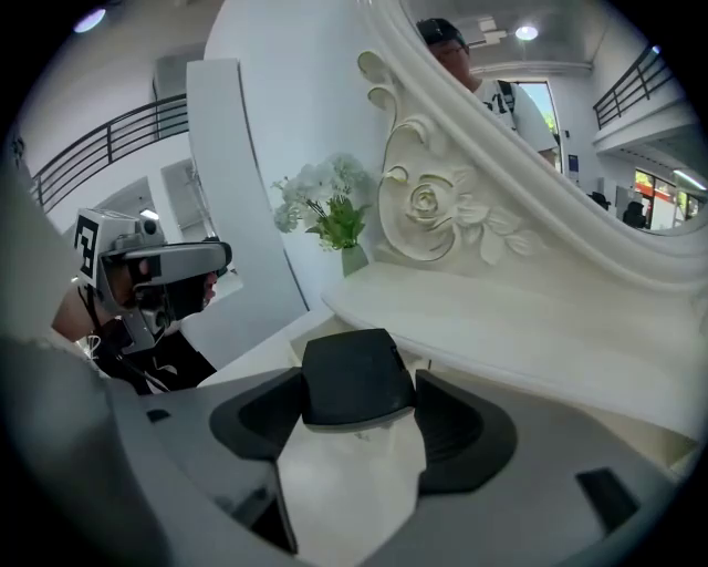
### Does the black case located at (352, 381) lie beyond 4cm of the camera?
Yes

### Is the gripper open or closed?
Partly open, around a black object

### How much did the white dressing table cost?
I can't tell the dressing table's price from the photo.

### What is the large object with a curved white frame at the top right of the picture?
It is a mirror in a white frame.

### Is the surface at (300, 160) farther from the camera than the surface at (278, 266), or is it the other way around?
surface at (278, 266)

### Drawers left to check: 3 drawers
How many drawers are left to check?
There are 3 drawers left to check.

